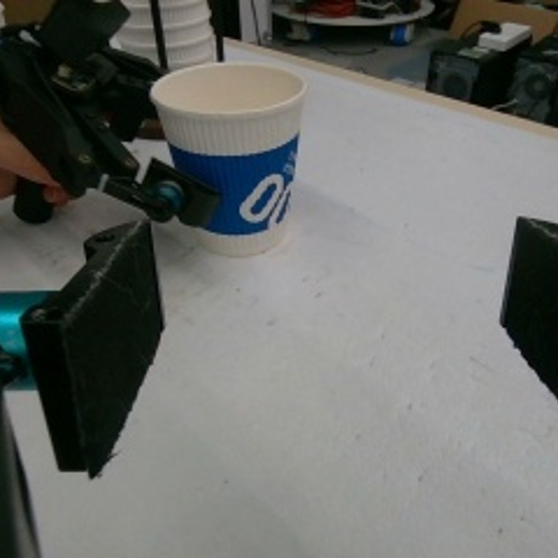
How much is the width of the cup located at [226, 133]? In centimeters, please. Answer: ~6.5cm.
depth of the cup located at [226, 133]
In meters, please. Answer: ~0.242m.
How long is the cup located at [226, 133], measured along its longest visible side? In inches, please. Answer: ~4.3in.
